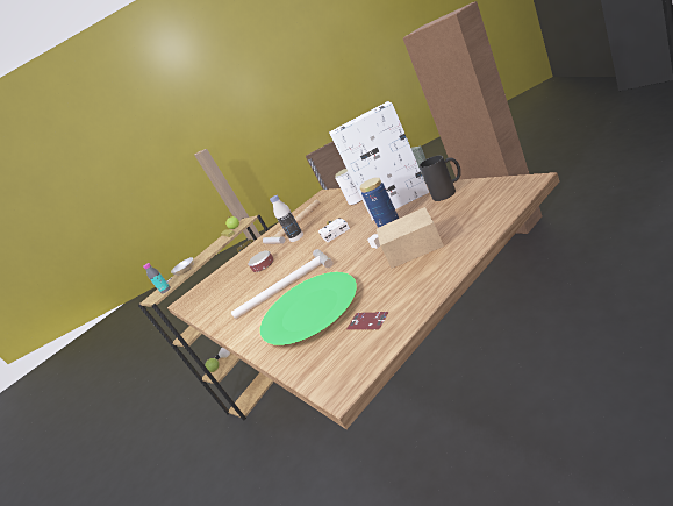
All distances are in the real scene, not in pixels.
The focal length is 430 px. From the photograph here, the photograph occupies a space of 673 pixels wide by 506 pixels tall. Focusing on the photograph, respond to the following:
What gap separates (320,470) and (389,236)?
1.194m

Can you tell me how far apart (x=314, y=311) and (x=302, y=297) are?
0.099 m

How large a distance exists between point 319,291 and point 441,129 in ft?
5.517

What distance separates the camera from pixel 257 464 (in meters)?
1.963

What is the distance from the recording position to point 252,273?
1.466m

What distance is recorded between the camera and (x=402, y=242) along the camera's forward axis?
1038 mm

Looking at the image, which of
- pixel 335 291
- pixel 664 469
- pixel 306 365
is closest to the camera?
pixel 306 365

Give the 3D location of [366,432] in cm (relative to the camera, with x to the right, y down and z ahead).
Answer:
(12.7, 75.6, 183.5)

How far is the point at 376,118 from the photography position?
1248 mm

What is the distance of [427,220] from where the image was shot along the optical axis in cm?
103.9

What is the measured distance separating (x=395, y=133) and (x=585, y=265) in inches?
53.19

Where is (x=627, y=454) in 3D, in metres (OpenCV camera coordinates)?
(0.875, 0.605, 1.319)

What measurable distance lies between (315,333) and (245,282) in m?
0.550

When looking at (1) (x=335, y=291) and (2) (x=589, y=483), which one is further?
(2) (x=589, y=483)

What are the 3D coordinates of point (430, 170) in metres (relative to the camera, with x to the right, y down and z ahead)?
(0.267, -0.234, 1.224)

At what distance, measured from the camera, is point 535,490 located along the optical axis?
1.351 m

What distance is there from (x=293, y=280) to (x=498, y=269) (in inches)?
58.50

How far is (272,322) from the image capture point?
1.094 m

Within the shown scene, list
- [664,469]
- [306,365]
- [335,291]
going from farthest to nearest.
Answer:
[664,469] > [335,291] > [306,365]

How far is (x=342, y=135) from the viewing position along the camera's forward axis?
1260 millimetres

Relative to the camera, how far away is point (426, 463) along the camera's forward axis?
5.223 ft
